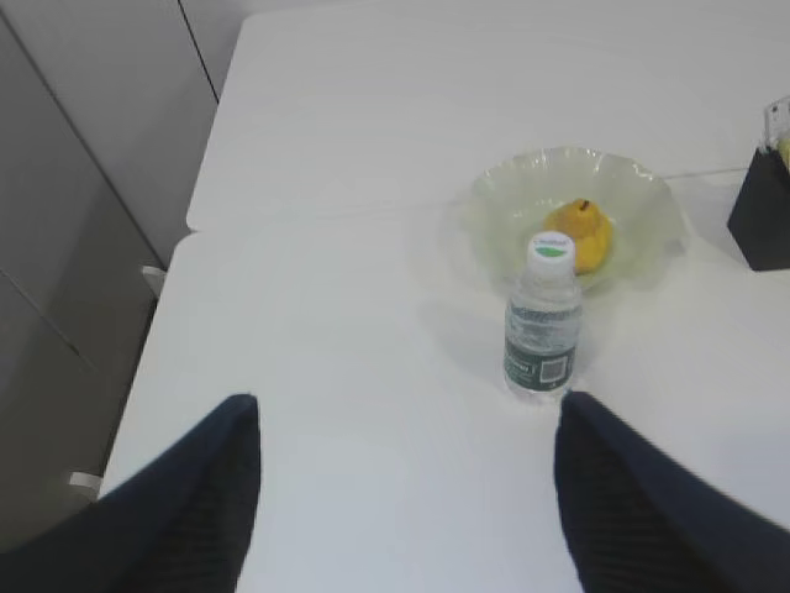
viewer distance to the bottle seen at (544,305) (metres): 0.44
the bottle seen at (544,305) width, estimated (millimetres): 55
